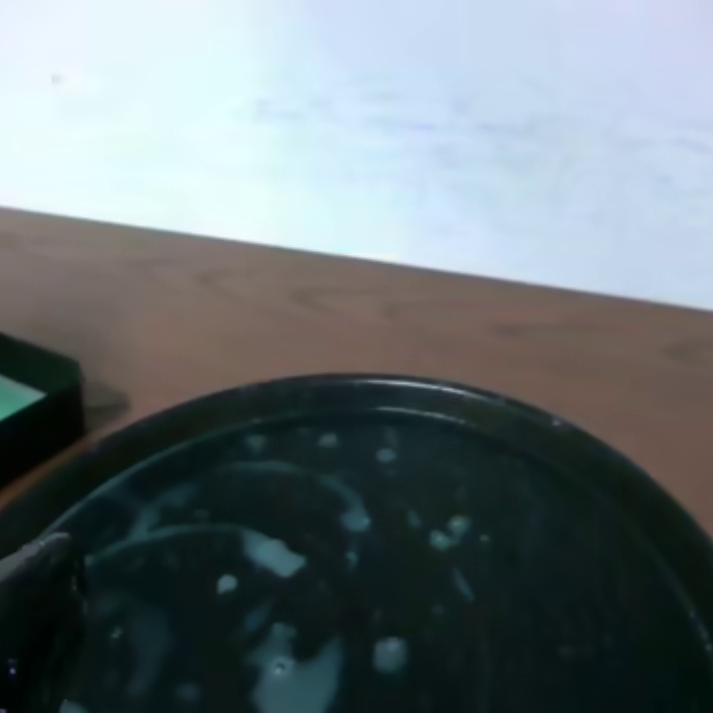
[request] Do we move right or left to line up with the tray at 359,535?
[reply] left
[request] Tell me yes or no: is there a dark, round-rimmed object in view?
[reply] yes
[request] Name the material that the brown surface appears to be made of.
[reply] wood or wood-look material
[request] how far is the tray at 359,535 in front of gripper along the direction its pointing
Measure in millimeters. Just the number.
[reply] 188
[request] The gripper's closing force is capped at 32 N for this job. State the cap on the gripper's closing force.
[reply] 32 N
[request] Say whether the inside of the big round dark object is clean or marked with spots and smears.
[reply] marked with spots and smears
